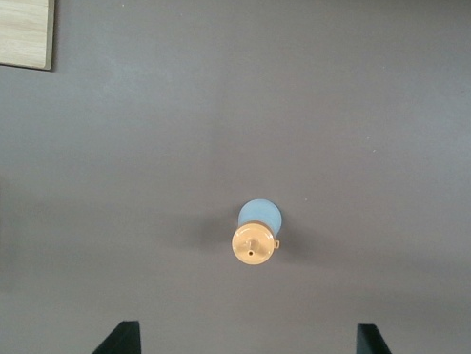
- is it lined up with the standing sauce seen at (255,237) within 0.01 m or not
Return JSON.
- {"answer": false}
- What's the remaining forward stroke to the standing sauce seen at (255,237)? Use meters. Return JSON.
- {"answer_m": 0.291}
